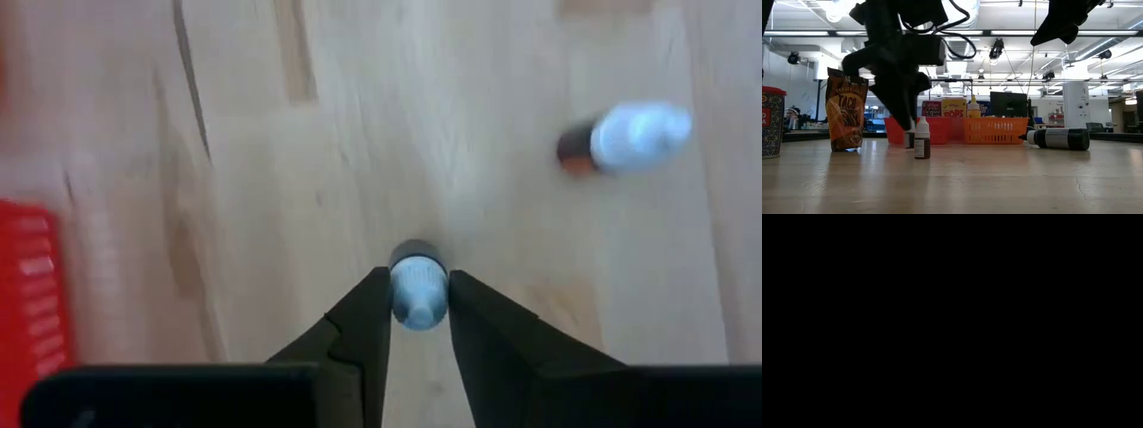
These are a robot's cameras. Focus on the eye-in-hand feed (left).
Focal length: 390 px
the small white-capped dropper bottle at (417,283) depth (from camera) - 10 centimeters
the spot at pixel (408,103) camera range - 14 centimeters
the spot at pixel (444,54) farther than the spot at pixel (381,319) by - 6 centimeters
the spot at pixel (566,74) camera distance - 14 centimeters
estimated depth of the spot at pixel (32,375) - 13 centimeters
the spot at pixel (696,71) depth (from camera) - 13 centimeters
